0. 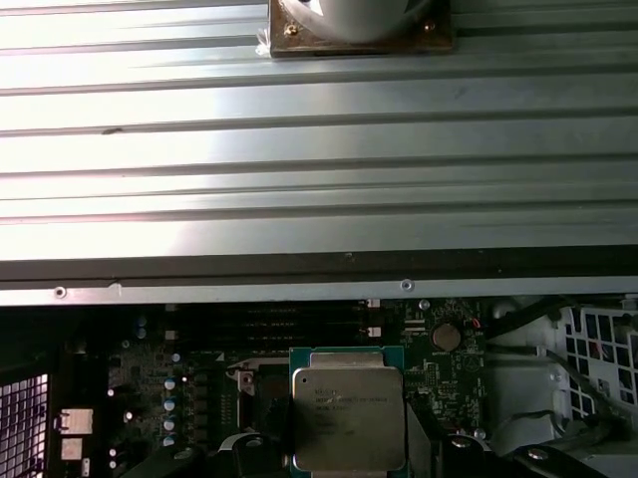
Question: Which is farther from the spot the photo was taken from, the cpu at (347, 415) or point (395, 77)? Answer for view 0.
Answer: point (395, 77)

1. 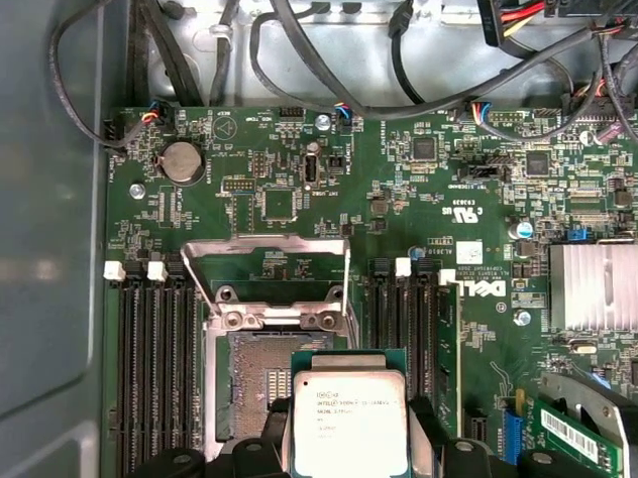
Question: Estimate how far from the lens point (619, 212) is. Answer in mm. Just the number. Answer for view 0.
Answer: 318

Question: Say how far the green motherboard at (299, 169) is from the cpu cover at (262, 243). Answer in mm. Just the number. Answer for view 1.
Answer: 42

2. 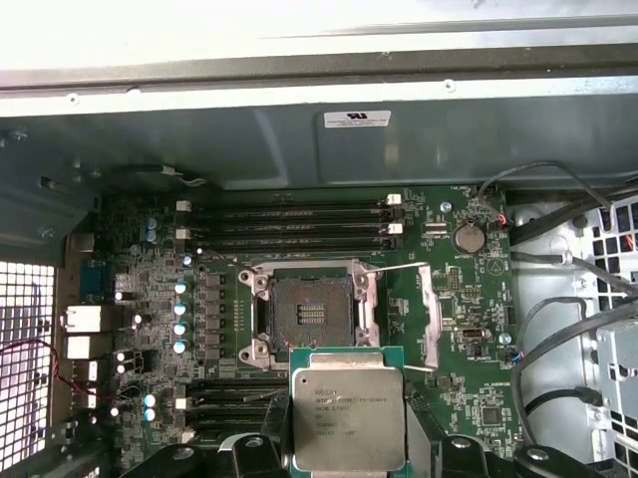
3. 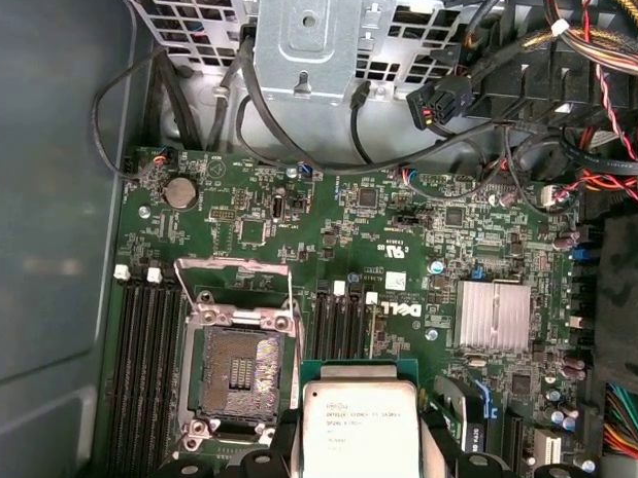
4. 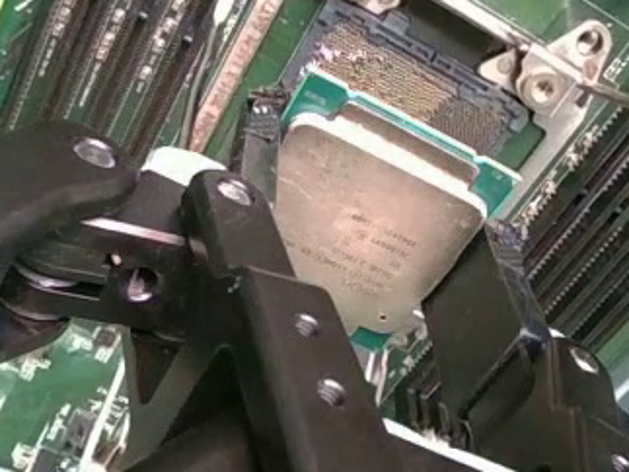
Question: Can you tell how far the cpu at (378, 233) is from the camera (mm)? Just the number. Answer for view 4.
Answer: 147

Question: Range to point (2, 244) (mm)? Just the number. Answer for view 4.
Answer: 86

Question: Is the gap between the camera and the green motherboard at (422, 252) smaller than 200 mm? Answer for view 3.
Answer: No.

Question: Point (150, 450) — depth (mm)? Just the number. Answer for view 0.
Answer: 292

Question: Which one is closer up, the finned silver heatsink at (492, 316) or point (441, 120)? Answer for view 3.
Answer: point (441, 120)

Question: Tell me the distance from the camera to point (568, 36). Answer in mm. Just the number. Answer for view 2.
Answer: 317

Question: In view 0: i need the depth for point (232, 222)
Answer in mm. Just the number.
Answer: 331

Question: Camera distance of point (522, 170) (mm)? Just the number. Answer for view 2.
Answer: 265

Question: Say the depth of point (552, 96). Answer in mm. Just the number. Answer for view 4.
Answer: 163

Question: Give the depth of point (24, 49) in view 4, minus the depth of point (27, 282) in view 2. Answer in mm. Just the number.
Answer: -67

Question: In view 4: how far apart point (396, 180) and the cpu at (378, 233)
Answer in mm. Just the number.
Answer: 12

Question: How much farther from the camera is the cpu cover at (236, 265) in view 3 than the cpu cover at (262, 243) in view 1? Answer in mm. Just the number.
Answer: 67

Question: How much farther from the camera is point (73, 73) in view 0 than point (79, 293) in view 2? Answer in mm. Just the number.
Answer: 83

